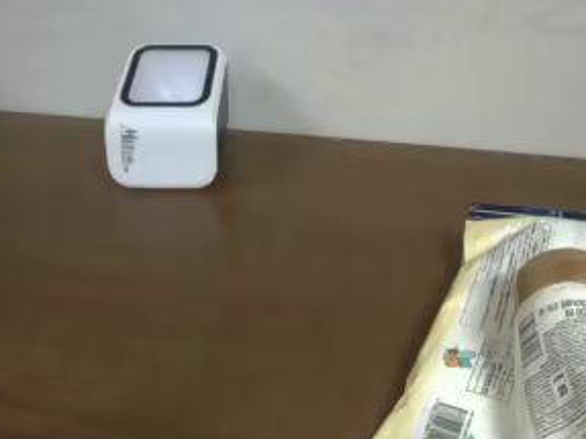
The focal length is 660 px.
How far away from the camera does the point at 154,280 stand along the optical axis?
439mm

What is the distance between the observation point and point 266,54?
63.2cm

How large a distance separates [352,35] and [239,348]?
1.120 feet

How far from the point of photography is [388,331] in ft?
1.279

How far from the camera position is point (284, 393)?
13.67 inches

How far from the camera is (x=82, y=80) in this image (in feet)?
2.261

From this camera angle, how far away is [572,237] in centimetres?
36.7

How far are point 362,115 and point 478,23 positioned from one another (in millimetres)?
135

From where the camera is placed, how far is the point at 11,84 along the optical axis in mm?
710

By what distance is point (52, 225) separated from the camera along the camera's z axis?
1.652 feet

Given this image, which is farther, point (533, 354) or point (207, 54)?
point (207, 54)

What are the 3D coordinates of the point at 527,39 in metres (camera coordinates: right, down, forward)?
(0.205, -0.157, 0.571)

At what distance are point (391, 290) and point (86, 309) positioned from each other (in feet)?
0.627

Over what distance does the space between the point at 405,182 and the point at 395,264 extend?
12.5 cm

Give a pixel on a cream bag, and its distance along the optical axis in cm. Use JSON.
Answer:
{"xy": [513, 354], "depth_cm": 29.8}

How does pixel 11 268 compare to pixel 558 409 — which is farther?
pixel 11 268

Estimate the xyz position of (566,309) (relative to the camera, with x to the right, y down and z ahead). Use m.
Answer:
(0.119, 0.039, 0.286)

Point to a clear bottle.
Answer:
[576, 378]

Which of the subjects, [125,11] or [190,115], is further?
[125,11]
